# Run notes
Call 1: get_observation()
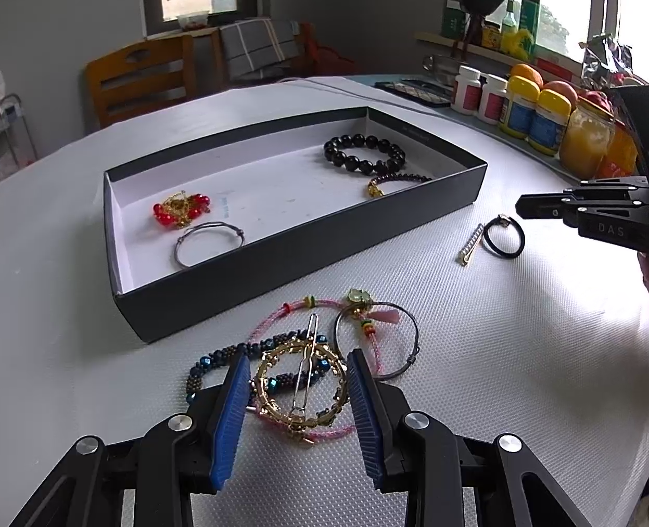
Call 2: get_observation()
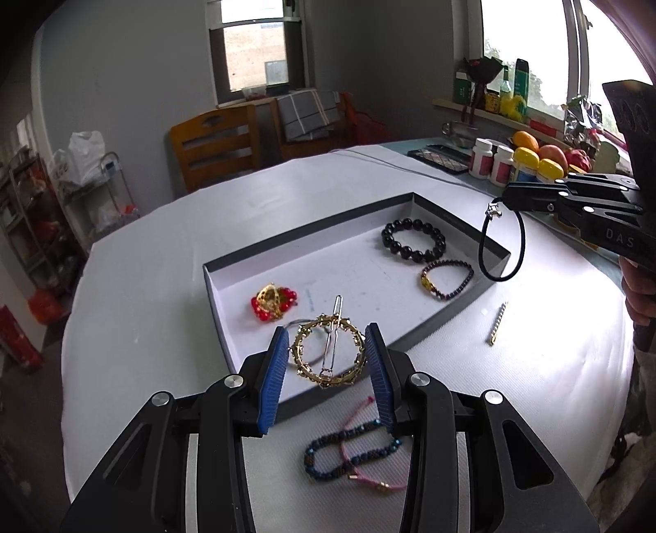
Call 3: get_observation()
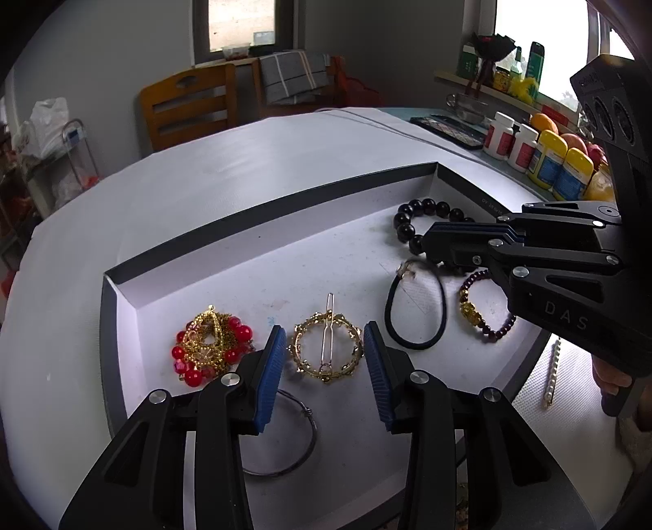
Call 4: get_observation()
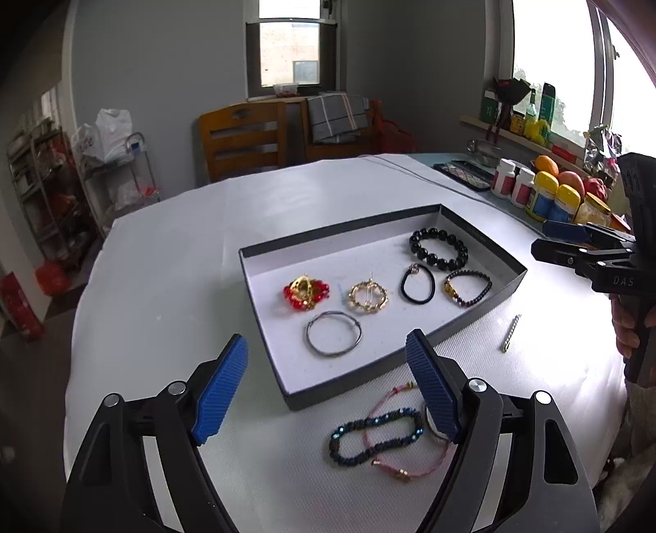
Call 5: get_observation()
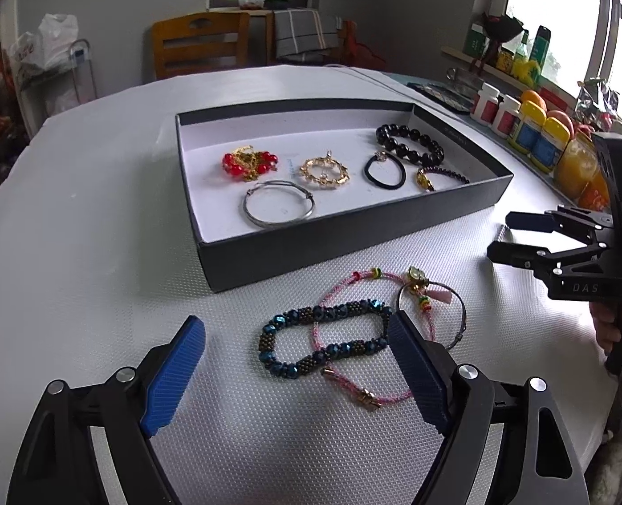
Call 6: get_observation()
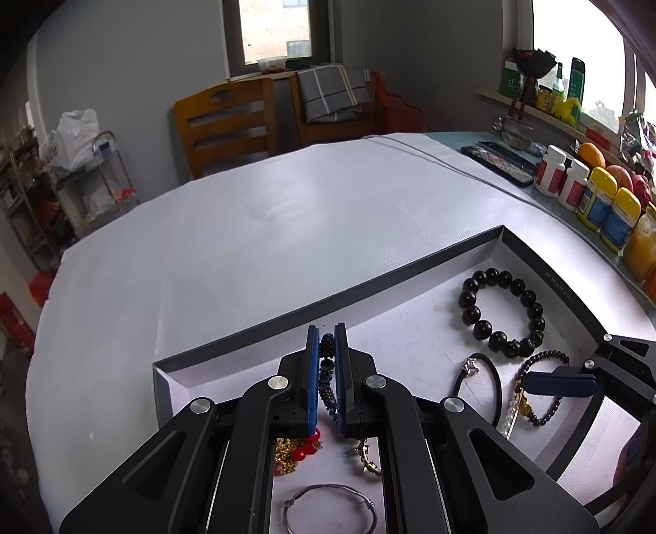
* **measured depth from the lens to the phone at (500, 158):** 40.2 cm
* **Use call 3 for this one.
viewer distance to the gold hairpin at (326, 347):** 13.2 cm
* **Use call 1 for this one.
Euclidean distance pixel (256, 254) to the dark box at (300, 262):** 3.3 cm
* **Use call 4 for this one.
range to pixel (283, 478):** 13.1 cm
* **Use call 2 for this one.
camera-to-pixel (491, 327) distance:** 21.0 cm
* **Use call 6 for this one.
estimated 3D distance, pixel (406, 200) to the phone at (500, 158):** 32.7 cm
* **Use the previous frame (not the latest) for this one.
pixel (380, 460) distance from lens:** 9.7 cm
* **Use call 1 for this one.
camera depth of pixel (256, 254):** 16.0 cm
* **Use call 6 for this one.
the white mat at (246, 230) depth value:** 26.3 cm
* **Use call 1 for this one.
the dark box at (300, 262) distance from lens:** 18.6 cm
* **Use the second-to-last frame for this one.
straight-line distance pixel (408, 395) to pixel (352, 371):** 3.2 cm
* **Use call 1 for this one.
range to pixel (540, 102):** 39.4 cm
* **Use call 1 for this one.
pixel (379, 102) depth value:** 51.2 cm
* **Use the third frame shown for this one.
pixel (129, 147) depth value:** 75.0 cm
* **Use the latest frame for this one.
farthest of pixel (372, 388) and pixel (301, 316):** Pixel (301, 316)
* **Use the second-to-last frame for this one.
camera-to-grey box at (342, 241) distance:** 15.8 cm
